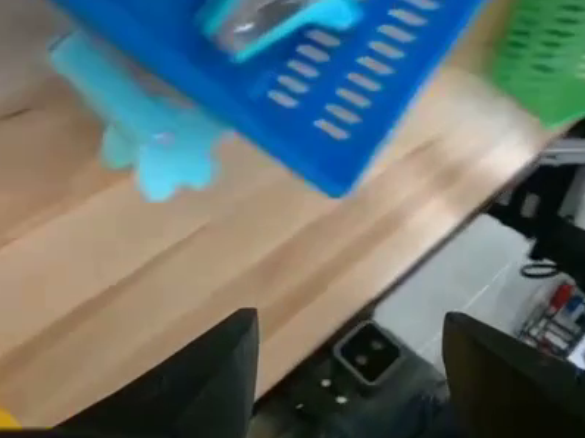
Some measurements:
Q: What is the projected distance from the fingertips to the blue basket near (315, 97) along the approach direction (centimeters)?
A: Something like 10.3 centimetres.
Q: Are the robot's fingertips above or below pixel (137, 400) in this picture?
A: In the picture, the robot's fingertips are above pixel (137, 400).
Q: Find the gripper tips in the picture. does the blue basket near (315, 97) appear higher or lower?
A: The blue basket near (315, 97) is higher in the picture.
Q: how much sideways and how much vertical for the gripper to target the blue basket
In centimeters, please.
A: The offset is 0.8 centimetres left and 4.8 centimetres up.
